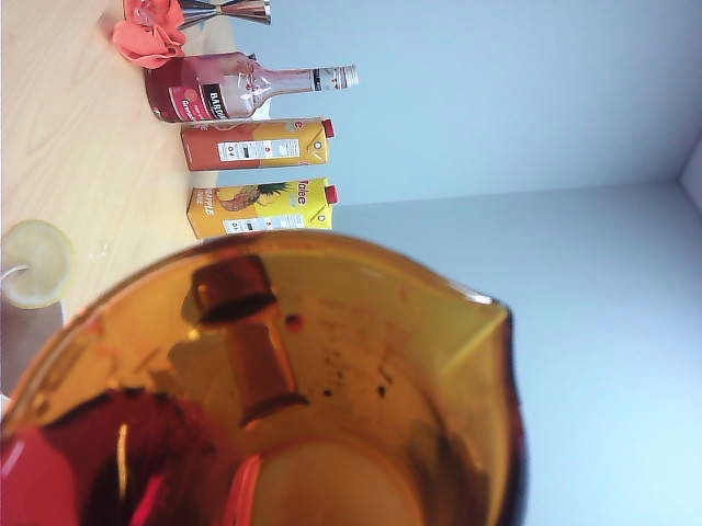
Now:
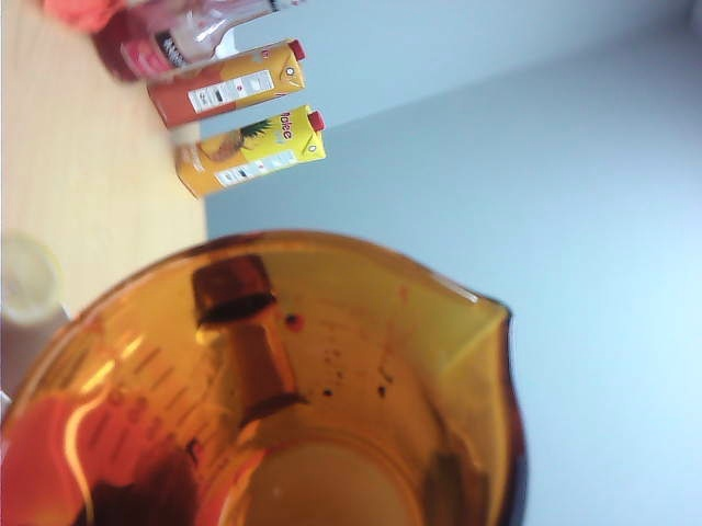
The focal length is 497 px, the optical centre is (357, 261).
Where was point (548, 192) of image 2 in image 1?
[532, 311]
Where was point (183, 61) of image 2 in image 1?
[223, 115]
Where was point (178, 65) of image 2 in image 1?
[217, 116]
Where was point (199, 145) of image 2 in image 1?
[215, 191]
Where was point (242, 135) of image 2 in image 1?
[259, 191]
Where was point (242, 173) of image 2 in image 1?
[249, 226]
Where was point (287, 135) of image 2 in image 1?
[301, 200]
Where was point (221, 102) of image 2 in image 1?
[246, 158]
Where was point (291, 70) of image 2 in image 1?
[318, 144]
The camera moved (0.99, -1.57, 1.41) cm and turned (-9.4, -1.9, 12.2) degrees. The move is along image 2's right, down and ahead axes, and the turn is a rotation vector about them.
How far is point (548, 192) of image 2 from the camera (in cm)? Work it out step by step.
In image 1: (532, 311)
Lens distortion: small
With the camera's turn undone = (532, 311) rotated by (9.4, 1.9, -12.2) degrees = (549, 189)
Shift in y = 189 - 192 = -3 px, too small to triangulate
Depth by eye ≈ 207.7 cm
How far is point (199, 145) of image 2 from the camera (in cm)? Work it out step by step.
In image 1: (215, 191)
Lens distortion: small
With the camera's turn undone = (215, 191) rotated by (9.4, 1.9, -12.2) degrees = (208, 138)
Shift in x = 208 - 199 = 9 px, too small to triangulate
Depth by eye ≈ 81.0 cm
